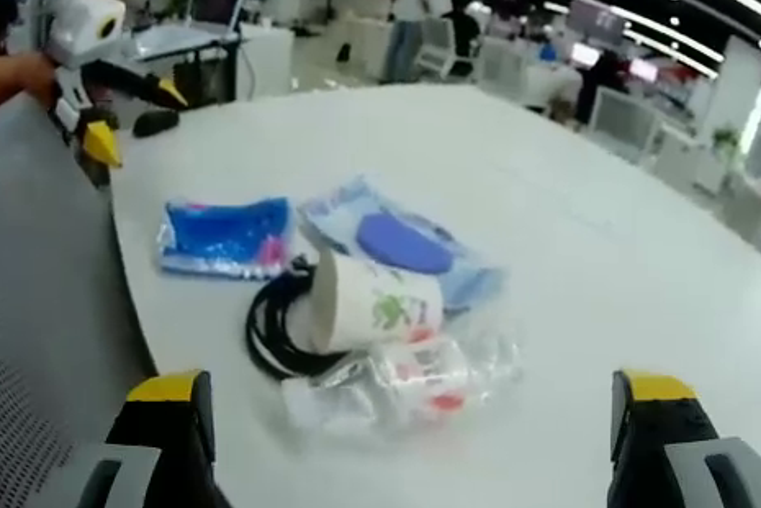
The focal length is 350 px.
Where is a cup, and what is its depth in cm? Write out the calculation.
Position in the image: (373, 302)
Endpoints: (376, 263), (376, 344)
Size in pixels = 344 − 263 = 81 px
Actual size ≈ 5.5 cm
Depth = focal length × actual size ÷ size in pixels = 350 × 5.5 ÷ 81 = 23.8 cm
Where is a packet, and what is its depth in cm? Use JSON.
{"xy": [225, 236], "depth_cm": 30.3}
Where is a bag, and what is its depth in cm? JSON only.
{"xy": [405, 243], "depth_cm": 36.4}
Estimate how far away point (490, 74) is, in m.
2.57
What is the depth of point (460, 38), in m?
2.83
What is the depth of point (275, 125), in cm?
59.8
